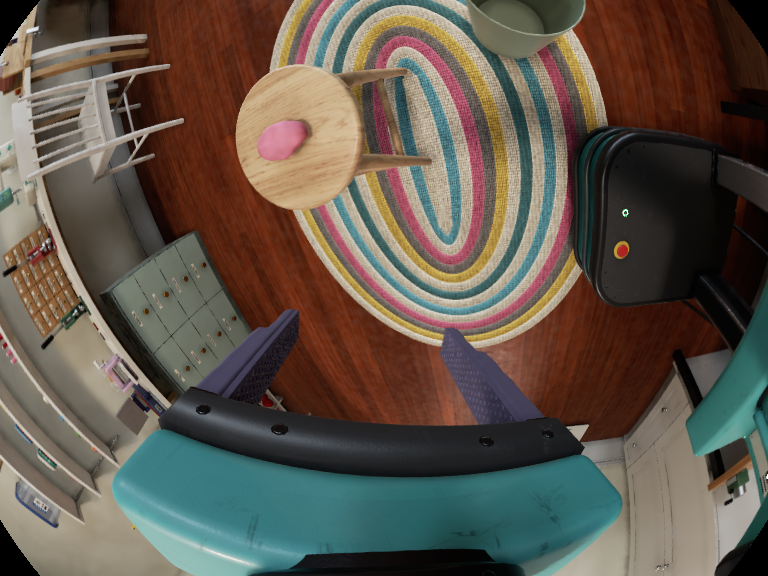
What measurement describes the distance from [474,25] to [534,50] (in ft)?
0.529

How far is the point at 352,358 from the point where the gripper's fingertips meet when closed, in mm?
1344

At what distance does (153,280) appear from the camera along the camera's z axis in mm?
1042

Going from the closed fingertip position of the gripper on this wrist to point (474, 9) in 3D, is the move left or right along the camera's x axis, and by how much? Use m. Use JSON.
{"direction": "right", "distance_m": 0.187}

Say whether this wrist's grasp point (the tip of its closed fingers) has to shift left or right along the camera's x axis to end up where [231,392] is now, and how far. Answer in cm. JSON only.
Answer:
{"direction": "left", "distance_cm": 4.9}

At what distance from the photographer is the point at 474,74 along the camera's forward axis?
58.4 cm

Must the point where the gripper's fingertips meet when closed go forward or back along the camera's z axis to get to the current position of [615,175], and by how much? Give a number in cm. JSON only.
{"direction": "forward", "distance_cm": 19.8}

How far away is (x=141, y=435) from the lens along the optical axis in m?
1.158

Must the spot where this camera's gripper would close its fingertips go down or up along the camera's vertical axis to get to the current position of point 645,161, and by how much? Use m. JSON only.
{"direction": "up", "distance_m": 0.318}

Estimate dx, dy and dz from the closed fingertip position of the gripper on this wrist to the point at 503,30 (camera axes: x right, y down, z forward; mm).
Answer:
(245, -543, 116)

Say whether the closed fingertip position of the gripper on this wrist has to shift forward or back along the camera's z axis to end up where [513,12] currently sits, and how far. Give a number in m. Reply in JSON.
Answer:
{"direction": "forward", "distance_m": 0.211}

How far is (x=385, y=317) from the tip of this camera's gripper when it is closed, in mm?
1024

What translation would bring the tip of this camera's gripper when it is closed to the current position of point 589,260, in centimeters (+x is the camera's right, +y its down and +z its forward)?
(57.4, -11.1, 38.6)

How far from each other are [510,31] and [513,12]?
340 millimetres

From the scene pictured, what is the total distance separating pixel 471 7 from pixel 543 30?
351mm

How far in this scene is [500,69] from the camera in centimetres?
54.9

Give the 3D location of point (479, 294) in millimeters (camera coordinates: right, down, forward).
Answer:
(371, 25, 1007)

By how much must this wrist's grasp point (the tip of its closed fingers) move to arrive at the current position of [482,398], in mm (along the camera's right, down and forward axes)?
(61, 22, -78)

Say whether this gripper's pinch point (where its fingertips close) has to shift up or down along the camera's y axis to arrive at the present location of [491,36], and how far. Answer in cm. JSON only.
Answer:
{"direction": "up", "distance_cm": 61.5}

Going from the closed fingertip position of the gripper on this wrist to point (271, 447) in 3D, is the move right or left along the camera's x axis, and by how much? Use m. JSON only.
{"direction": "left", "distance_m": 0.018}
